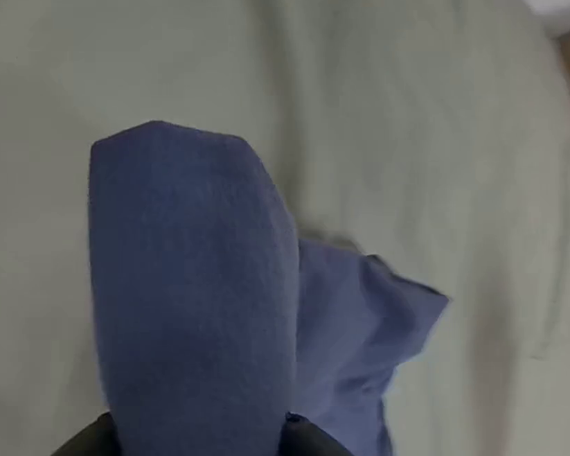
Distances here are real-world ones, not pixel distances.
Input: Determine the distance from the spot at pixel column 5, row 67 to the spot at pixel column 343, row 18.
Output: 27.4 cm
Input: Determine the distance from the spot at pixel column 52, row 262 to the spot at pixel column 424, row 109.
Output: 33.4 cm
Input: Determine the distance from the spot at pixel column 377, row 151 to the spot at pixel column 472, row 62.
Output: 29.2 cm
Input: How far is the spot at pixel column 343, row 18 from me, looking through this camera?
Output: 31.9 cm
Input: Of the spot at pixel column 410, row 314 and the spot at pixel column 5, row 67, which is a longer way from the camera?
Output: the spot at pixel column 410, row 314
Input: For the spot at pixel column 52, row 262 and the spot at pixel column 424, row 109, whose distance to the camera is larger?
Output: the spot at pixel column 424, row 109
Input: How far back from the spot at pixel column 377, row 151 is the spot at pixel column 472, row 62 along the optical axis?
Output: 16.6 cm
